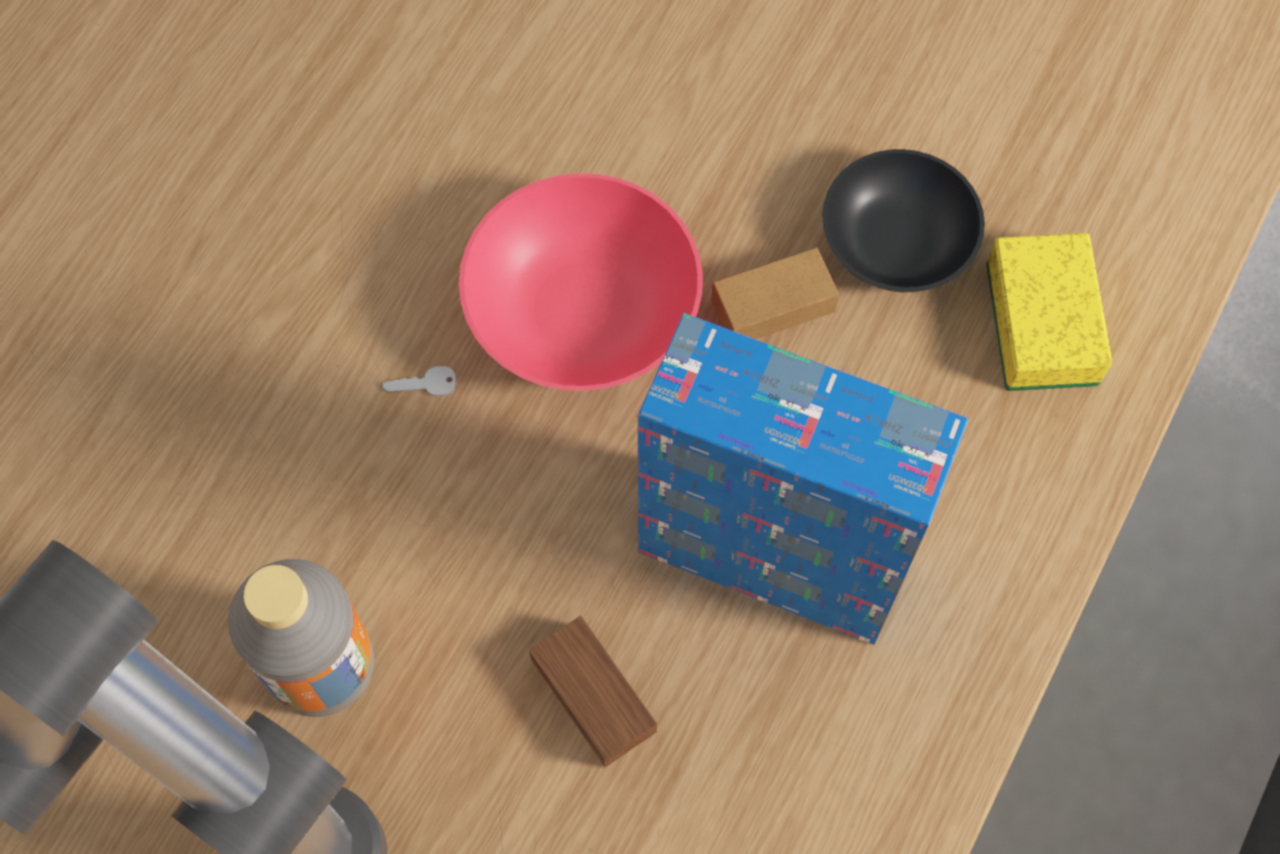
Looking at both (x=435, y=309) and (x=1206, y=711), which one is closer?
(x=435, y=309)

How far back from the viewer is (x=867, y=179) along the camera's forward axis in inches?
44.60

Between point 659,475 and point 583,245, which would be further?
point 583,245

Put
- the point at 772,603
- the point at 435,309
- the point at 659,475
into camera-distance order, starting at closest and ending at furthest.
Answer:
the point at 659,475 → the point at 772,603 → the point at 435,309

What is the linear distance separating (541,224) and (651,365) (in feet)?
0.427

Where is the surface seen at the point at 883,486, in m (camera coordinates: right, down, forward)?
(0.116, 0.028, 0.843)

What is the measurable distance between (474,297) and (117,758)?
1.116ft

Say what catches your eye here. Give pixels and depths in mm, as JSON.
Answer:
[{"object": "bowl", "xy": [579, 281], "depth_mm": 1118}, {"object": "box", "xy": [787, 476], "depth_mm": 852}]

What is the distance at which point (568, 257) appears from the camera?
1124 mm

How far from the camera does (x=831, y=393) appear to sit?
33.93 inches

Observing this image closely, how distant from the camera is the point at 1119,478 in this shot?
107.2cm

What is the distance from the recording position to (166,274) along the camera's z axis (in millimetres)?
1125

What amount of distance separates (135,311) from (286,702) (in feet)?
0.932

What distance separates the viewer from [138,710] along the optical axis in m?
0.744

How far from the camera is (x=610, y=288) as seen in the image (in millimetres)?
1116

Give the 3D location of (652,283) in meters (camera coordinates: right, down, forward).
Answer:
(0.008, -0.090, 1.112)

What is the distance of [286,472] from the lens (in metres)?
1.074

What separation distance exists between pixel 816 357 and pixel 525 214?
0.202m
